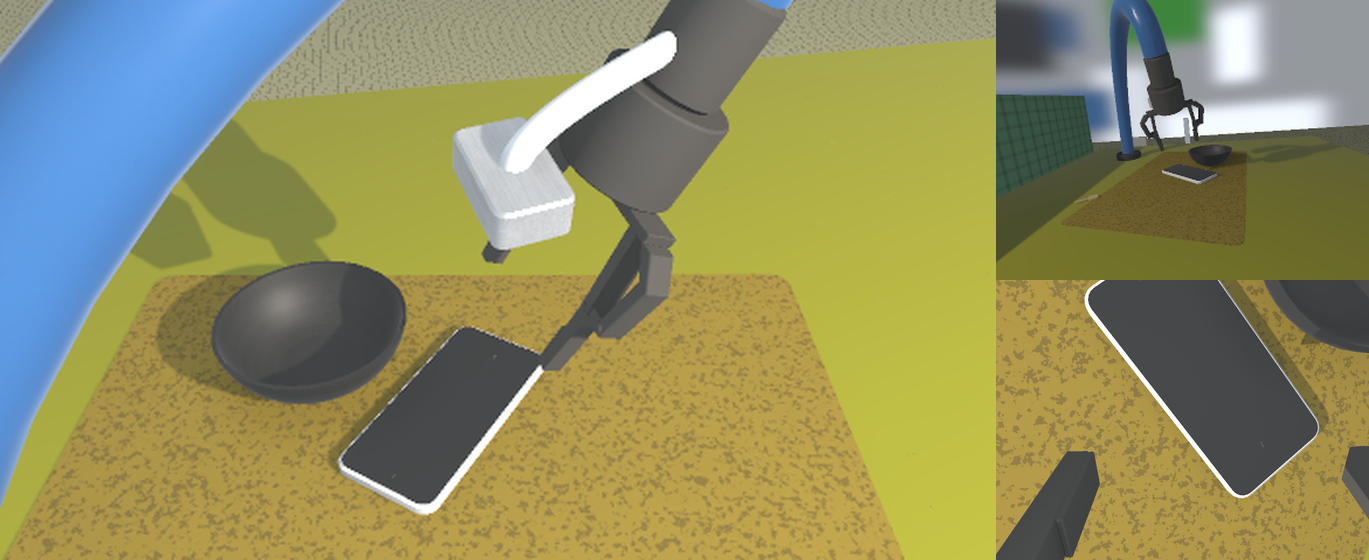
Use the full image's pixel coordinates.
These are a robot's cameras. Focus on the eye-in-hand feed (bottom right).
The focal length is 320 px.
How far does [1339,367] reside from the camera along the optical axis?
0.675ft

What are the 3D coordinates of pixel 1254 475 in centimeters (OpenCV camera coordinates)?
(4.4, 3.3, 18.9)

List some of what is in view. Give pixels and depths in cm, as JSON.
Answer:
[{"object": "phone", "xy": [1207, 375], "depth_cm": 18.3}]

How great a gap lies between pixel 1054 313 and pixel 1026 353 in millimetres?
27

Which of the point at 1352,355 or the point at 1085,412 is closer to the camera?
the point at 1085,412

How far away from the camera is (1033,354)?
176 mm

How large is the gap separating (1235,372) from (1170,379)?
39 millimetres

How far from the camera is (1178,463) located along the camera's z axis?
19.0 cm

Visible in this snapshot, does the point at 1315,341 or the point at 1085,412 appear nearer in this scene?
the point at 1085,412

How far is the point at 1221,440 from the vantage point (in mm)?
185

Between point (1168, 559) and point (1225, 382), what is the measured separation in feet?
0.36

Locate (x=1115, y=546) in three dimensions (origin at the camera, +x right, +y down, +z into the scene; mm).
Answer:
(-39, 73, 185)

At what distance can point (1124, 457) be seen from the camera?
0.18 metres

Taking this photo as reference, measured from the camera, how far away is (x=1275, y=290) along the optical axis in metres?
0.15

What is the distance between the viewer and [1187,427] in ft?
0.60

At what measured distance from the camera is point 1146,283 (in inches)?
6.96

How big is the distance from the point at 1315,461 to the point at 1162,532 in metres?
0.11
